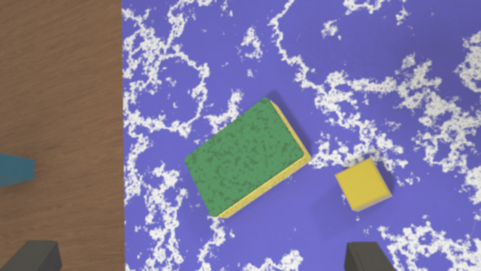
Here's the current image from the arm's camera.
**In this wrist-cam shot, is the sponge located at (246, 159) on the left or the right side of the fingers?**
Right

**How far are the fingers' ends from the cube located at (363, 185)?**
224 mm

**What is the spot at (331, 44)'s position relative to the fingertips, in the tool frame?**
Right: 102 mm, then up: 13 mm, then forward: 295 mm

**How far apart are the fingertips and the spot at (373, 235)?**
252 mm

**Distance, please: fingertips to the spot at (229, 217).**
279 mm

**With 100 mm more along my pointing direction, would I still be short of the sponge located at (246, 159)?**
Yes

